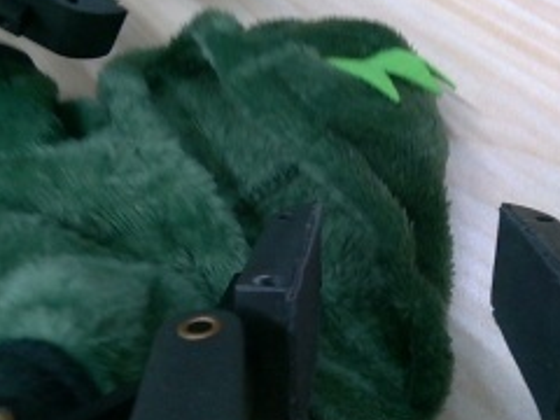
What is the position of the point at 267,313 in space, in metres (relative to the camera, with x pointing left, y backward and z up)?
(0.001, -0.068, -0.014)

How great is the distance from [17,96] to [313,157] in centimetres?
8.9

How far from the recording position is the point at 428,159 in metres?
0.122

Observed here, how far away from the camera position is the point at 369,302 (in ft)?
0.344

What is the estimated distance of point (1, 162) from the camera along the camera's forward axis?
137mm

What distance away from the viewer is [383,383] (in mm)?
113

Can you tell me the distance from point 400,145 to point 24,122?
0.099 meters

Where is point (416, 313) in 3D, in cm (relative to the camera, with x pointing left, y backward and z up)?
(-3.1, -11.1, -2.3)

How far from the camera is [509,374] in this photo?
12.3 cm

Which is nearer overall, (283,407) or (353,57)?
(283,407)

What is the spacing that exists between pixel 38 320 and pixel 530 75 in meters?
0.157

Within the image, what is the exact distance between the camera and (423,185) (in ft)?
0.402

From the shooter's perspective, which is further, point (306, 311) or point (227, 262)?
point (227, 262)

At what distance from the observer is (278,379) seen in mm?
68

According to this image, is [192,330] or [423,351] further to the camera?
[423,351]

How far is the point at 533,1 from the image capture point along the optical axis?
0.176 metres
